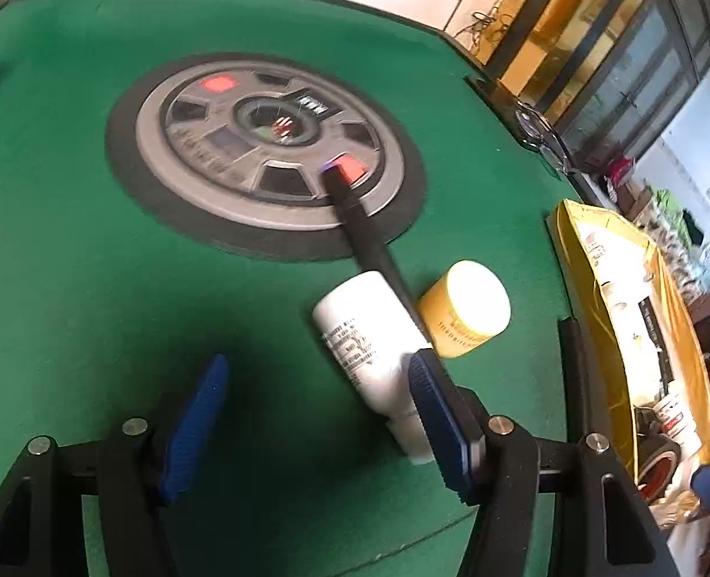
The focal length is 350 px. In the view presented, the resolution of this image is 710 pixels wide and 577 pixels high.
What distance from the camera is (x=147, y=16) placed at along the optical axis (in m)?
0.254

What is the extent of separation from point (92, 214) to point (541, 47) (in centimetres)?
166.2

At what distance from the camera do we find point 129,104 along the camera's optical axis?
0.181 meters

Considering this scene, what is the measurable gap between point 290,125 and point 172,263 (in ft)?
0.445

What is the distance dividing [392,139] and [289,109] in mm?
86

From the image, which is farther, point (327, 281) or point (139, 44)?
point (139, 44)

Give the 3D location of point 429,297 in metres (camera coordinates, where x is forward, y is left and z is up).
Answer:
(0.173, -0.037, -0.004)

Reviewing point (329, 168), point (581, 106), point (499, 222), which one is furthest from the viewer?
point (581, 106)

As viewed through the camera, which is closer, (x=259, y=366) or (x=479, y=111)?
(x=259, y=366)

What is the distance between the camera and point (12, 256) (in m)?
0.110

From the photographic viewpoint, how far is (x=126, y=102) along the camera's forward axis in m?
0.181

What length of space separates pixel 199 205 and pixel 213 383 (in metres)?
0.103

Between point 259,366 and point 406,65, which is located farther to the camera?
point 406,65

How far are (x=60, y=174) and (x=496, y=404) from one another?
0.903ft

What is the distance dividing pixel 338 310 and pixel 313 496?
0.076 meters

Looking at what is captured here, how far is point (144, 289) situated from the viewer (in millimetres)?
135

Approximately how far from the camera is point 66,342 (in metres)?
0.109

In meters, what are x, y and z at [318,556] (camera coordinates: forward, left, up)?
(0.110, 0.011, -0.106)

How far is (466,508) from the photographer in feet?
0.465

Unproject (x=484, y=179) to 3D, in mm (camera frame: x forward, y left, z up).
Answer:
(297, -119, 96)

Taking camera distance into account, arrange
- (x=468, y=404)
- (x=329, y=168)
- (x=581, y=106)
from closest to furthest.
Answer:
(x=468, y=404)
(x=329, y=168)
(x=581, y=106)

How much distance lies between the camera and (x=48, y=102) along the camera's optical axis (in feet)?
0.509

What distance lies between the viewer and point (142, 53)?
0.709 ft
